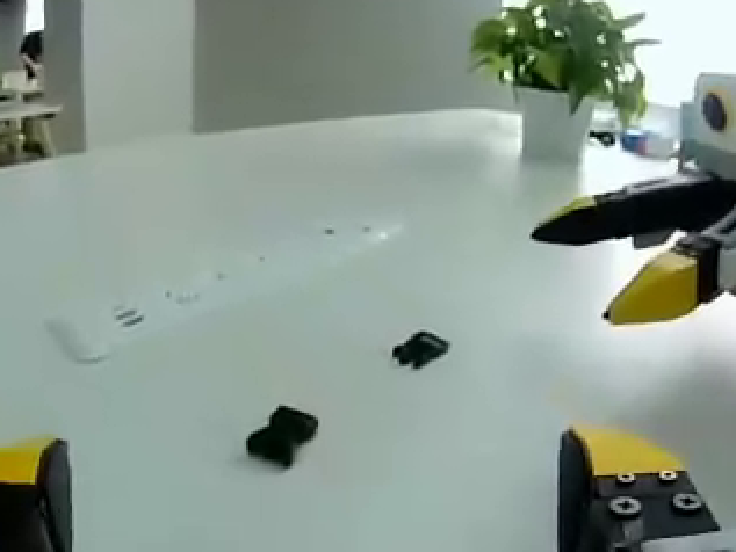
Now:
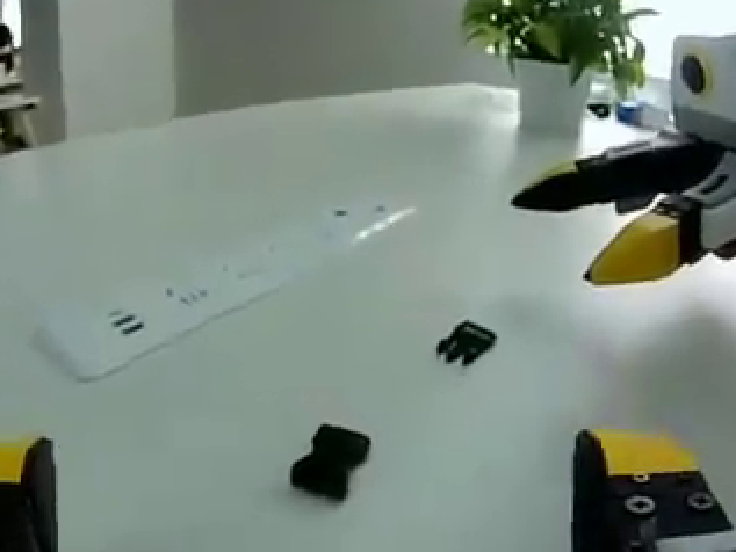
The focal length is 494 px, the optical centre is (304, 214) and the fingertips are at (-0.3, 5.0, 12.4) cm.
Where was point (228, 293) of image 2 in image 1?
[221, 296]
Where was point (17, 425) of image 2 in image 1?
[27, 418]
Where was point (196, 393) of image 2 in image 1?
[182, 375]
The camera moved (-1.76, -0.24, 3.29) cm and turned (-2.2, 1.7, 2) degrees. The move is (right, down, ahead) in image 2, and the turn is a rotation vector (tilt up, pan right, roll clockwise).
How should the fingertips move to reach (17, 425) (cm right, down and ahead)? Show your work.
In image 1: (27, 418)
Lens distortion: too large to triangulate
Depth by eye ≈ 16.4 cm
Right of the camera ≈ -11.8 cm
Down from the camera ≈ 8.7 cm
From the fingertips = (right, down, depth) - fingertips = (-11.8, 8.7, 16.4) - (-0.3, 5.0, 12.4) = (-11.5, 3.7, 4.0) cm
Between the fingers? no
